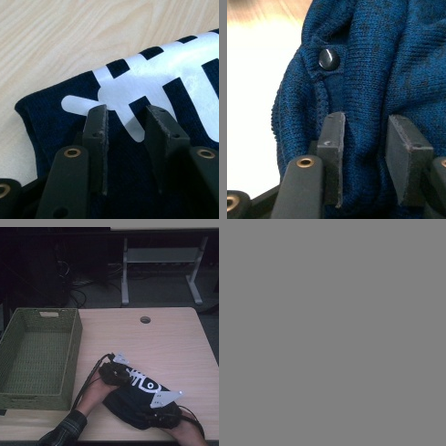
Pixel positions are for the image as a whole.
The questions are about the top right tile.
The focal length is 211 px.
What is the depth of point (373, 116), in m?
0.095
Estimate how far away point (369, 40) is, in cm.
9.3
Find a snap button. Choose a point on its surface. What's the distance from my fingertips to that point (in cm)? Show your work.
Where the fingertips would meet: pixel (360, 125), depth ≈ 11.2 cm
Snap button: pixel (328, 59), depth ≈ 11.0 cm
Ahead = object depth - fingertip depth = 11.0 - 11.2 = -0.2 cm
Right of the fingertips ≈ -1.7 cm
Down from the fingertips ≈ -3.5 cm
Distance = √(ahead² + right² + down²) = √((-0.2)² + (-1.7)² + (-3.5)²) = 3.9 cm
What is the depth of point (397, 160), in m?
0.081
